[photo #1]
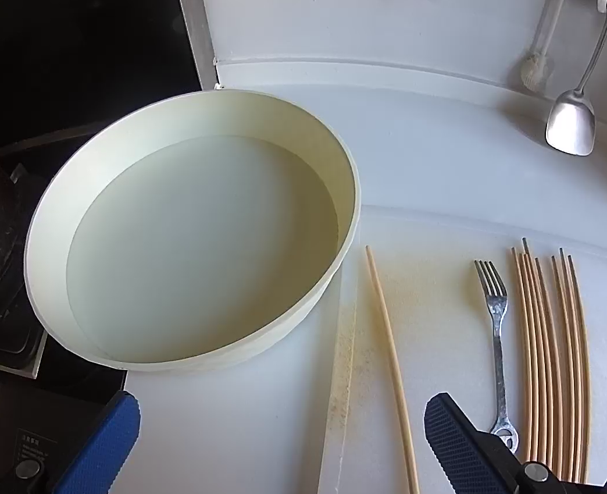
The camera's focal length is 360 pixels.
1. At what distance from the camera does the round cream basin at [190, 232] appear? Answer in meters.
0.307 m
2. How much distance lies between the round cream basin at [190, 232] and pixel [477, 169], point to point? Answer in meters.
0.325 m
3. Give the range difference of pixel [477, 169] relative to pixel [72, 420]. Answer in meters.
0.151 m
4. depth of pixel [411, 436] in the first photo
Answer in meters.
0.220 m
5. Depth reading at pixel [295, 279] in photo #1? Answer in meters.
0.278 m
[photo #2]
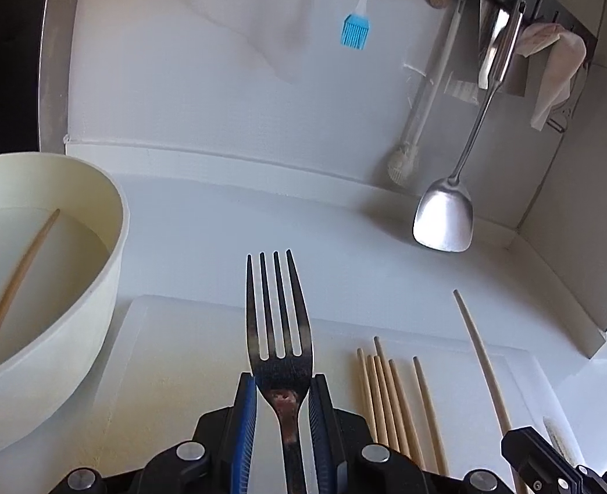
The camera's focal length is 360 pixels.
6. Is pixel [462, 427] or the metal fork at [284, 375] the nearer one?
The metal fork at [284, 375]
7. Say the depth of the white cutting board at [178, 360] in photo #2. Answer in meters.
0.207 m
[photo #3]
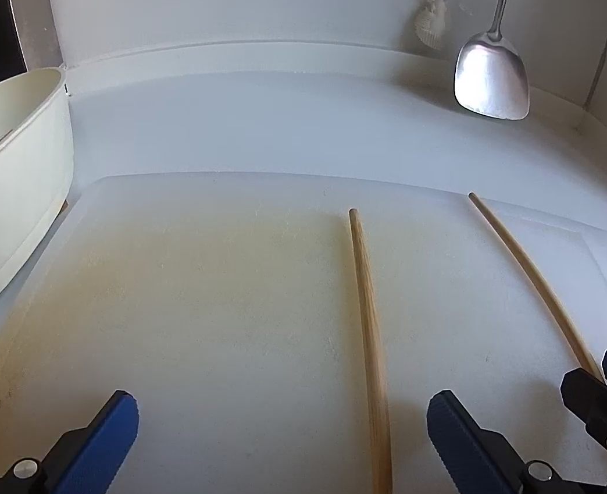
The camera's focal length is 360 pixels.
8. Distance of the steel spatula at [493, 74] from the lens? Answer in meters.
0.307 m
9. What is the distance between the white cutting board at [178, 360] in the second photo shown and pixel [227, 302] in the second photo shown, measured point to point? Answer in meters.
0.074 m
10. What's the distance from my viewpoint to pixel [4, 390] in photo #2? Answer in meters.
0.102 m
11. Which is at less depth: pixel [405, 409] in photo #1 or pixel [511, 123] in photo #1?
Pixel [405, 409] in photo #1
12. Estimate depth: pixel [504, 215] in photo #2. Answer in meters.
0.560 m
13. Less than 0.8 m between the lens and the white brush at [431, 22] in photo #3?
Yes
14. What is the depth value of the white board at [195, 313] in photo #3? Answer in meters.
0.136 m
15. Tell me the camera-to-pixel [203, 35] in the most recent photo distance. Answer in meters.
0.363 m
